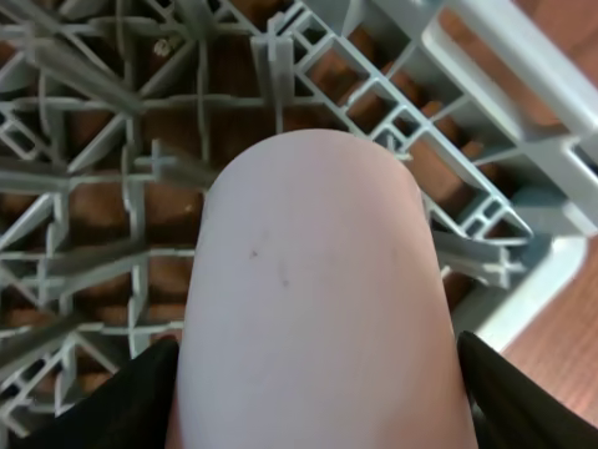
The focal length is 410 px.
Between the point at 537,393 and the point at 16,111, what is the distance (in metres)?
0.242

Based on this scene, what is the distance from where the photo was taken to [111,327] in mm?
209

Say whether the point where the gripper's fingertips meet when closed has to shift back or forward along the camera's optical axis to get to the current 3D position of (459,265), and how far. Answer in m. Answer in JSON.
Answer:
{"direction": "forward", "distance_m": 0.051}

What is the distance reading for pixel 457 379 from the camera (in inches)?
3.21

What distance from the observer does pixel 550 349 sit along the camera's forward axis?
22.6 centimetres

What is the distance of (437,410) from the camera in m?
0.073

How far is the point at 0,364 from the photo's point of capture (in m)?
0.158

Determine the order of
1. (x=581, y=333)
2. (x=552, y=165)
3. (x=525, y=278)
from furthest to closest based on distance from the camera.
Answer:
1. (x=581, y=333)
2. (x=525, y=278)
3. (x=552, y=165)

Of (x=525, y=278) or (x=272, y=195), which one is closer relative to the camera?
(x=272, y=195)

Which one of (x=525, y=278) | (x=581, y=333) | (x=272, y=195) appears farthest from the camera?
(x=581, y=333)

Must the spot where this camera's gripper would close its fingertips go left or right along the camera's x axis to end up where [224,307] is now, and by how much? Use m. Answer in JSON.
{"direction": "left", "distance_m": 0.017}

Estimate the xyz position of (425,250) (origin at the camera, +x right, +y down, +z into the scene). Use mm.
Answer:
(30, 6, 96)

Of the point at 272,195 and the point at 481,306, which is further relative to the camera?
the point at 481,306

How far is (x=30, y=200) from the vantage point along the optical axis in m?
0.210

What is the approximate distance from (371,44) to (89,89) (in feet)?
0.461

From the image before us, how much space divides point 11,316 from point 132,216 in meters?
0.082

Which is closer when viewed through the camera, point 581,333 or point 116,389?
point 116,389

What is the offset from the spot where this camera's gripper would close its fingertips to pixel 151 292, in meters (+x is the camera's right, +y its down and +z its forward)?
(-0.079, 0.001, 0.118)

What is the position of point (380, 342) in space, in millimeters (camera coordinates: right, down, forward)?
(15, 22, 74)

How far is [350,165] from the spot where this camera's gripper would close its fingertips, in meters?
0.050

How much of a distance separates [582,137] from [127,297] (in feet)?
0.702

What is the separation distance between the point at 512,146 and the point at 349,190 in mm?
110

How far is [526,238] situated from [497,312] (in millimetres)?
41

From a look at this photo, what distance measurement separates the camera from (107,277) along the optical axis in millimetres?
181

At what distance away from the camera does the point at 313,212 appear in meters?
0.088

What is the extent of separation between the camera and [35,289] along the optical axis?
8.23 inches

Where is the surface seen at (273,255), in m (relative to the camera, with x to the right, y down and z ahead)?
(-0.005, 0.006, 0.083)
